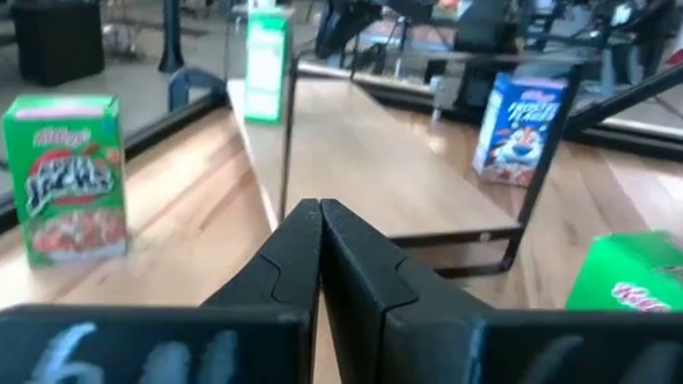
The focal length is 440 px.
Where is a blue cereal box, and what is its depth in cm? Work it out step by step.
Pixel: (522, 106)
Endpoints: (500, 181), (531, 79)
Apparent size = √((531 − 500)² + (181 − 79)²) = 107 px
Real size ≈ 12.3 cm
Depth = focal length × real size / apparent size = 440 × 12.3 / 107 = 50.6 cm
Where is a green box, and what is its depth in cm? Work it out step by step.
Pixel: (271, 27)
Endpoints: (265, 122), (271, 8)
Apparent size = √((271 − 265)² + (122 − 8)²) = 114 px
Real size ≈ 12.8 cm
Depth = focal length × real size / apparent size = 440 × 12.8 / 114 = 49.4 cm
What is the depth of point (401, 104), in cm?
74.3
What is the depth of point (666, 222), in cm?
46.0
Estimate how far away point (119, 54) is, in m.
4.289
